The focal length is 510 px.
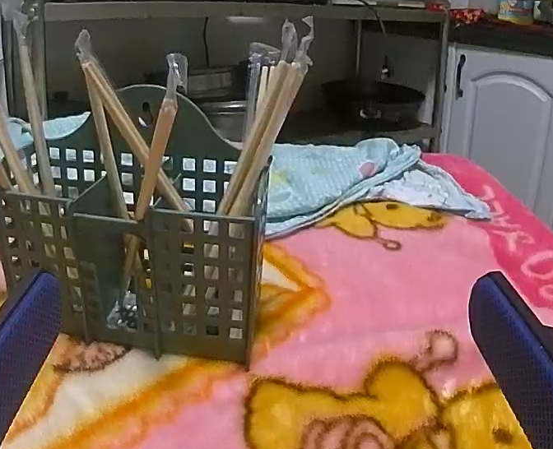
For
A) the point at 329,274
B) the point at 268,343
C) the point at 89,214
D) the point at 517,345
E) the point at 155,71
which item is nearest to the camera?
the point at 517,345

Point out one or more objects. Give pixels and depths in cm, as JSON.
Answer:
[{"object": "chopstick caddy", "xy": [138, 246], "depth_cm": 29.0}]

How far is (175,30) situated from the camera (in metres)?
1.241

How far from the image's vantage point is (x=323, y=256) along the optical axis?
1.483ft

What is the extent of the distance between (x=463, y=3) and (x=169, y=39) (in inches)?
41.42

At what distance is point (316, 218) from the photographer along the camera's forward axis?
511mm

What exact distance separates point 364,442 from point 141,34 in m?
1.168

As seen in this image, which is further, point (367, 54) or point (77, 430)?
point (367, 54)

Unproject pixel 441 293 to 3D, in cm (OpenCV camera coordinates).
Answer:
(13.3, 6.0, 39.6)

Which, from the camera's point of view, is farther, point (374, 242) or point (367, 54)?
point (367, 54)

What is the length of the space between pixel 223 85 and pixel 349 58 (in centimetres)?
72.0

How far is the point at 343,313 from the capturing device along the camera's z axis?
0.371 metres

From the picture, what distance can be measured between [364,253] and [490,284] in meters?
0.356

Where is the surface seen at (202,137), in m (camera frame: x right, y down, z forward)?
(-0.050, -0.057, 0.330)

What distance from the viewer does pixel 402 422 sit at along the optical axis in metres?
0.274

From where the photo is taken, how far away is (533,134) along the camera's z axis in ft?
4.177

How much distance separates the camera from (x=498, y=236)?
47.5 centimetres

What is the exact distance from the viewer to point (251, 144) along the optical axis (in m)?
0.298
